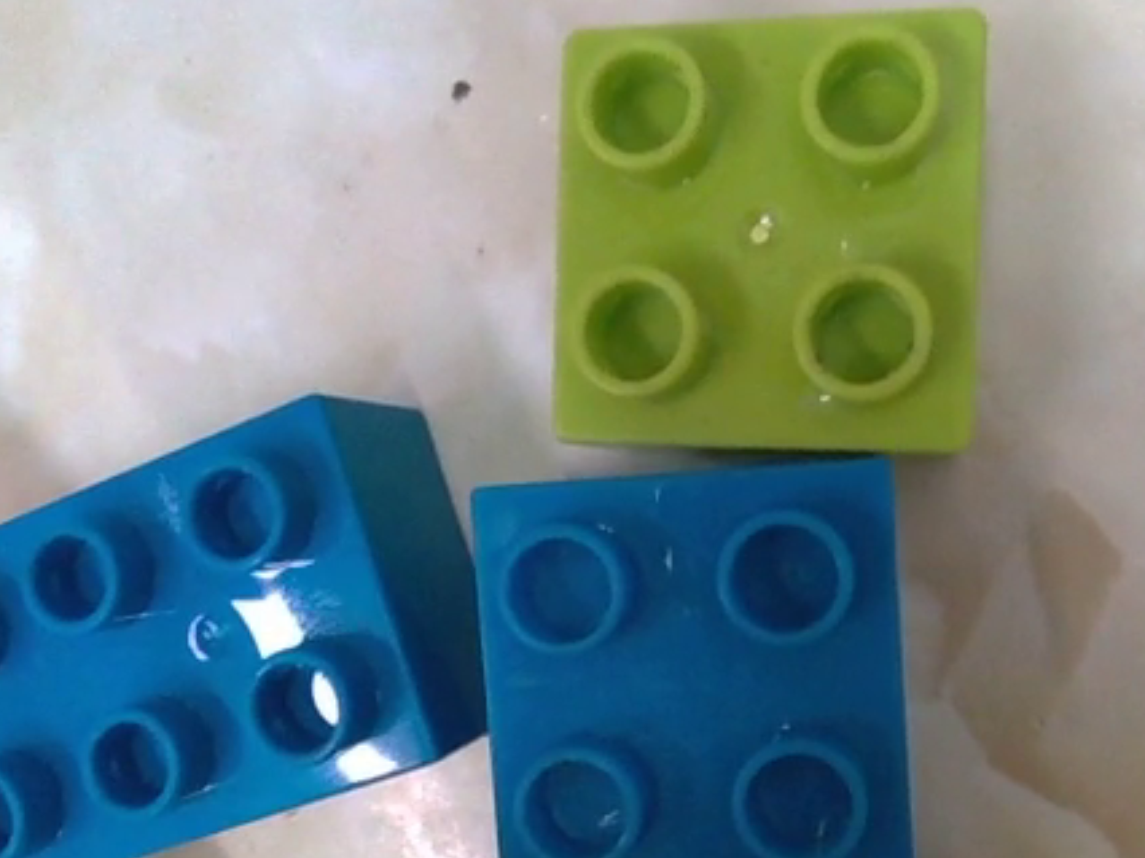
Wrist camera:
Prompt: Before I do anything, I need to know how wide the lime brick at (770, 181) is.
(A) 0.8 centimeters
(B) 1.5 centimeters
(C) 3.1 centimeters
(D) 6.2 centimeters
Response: C

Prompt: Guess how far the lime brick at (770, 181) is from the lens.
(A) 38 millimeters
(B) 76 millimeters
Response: B

